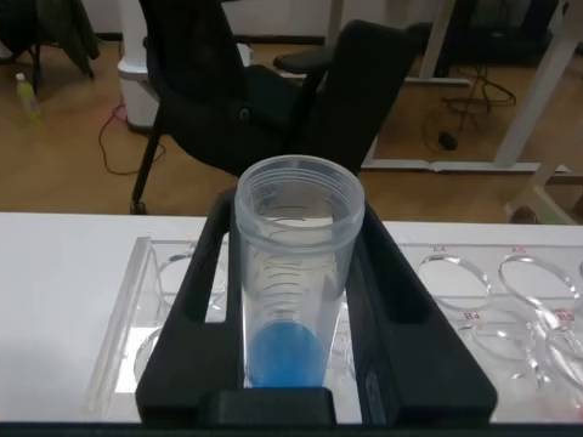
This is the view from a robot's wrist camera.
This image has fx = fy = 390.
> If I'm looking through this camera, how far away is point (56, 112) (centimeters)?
183.1 cm
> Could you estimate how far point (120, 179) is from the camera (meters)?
1.464 m
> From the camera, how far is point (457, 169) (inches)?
65.4 in
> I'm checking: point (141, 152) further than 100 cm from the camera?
Yep
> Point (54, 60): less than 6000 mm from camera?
Yep
